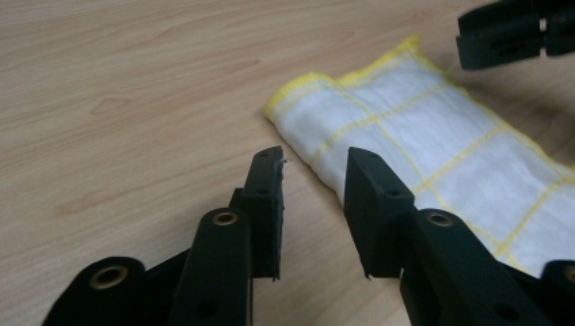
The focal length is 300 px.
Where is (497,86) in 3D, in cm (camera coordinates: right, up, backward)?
(17.3, 6.4, -24.1)

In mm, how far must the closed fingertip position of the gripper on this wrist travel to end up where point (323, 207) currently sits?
41

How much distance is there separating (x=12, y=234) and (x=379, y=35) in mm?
280

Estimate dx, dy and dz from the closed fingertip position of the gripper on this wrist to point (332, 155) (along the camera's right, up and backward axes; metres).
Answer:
(0.014, 0.012, -0.040)

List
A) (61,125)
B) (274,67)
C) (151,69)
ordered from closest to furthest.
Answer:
1. (61,125)
2. (151,69)
3. (274,67)

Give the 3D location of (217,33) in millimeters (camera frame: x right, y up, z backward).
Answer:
(-55, 102, -229)

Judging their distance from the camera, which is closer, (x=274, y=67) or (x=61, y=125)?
(x=61, y=125)

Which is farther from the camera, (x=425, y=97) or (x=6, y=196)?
(x=425, y=97)

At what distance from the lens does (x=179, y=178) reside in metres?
0.15

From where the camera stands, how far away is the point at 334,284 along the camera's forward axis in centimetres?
12.8

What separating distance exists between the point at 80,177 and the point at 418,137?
182 mm

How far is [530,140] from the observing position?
0.651 ft

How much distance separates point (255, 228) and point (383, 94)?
15.0cm

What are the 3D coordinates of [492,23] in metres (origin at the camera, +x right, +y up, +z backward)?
(0.132, 0.090, -0.188)

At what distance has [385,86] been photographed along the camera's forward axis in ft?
0.65

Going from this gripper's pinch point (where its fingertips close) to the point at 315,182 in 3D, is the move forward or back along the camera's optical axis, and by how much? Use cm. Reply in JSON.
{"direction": "forward", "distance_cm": 4.5}

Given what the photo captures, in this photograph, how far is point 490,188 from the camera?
0.17 meters

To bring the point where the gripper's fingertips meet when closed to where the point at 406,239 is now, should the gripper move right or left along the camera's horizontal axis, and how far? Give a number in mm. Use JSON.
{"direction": "right", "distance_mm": 20}

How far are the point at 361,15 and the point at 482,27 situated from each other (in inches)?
4.61

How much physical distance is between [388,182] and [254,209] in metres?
0.04

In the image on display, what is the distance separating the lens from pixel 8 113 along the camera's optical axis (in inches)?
6.19

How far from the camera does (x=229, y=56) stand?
21.4 cm

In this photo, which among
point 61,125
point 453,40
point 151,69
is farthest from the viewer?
point 453,40

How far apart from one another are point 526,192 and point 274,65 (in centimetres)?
18.0

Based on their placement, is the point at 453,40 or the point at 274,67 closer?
the point at 274,67

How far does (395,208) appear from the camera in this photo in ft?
0.24

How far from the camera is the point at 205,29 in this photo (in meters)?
0.23
